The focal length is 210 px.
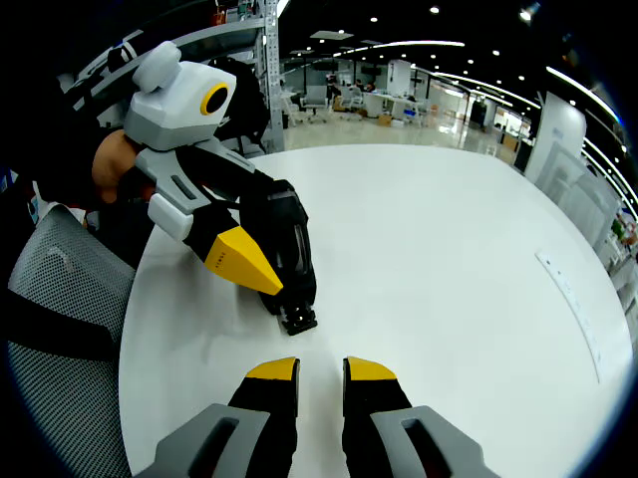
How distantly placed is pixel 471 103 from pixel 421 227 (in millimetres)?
6267

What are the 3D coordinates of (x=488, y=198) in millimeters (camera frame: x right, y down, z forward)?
(334, -112, 315)

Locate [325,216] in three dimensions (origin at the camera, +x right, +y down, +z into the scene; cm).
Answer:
(0.4, -4.6, 25.6)

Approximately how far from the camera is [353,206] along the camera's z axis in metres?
0.271

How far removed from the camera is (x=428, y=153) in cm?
45.2

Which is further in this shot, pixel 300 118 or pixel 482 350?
pixel 300 118

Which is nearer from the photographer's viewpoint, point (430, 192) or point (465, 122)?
point (430, 192)

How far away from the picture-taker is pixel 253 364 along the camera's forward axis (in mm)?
140

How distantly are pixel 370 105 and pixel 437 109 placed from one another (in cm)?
204.1

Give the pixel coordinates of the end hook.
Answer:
(297, 319)

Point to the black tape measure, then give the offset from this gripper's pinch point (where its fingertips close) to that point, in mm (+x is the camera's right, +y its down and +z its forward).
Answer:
(287, 234), offset (-26, -74, 8)

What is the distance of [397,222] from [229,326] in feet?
0.718

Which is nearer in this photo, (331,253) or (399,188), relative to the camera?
(331,253)

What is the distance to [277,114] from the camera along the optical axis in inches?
30.14

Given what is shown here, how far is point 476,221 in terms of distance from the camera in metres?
0.259

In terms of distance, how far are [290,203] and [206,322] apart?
0.129 metres

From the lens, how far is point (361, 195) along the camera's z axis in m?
0.292

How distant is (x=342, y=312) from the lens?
17.1 centimetres

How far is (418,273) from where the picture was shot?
0.197 metres
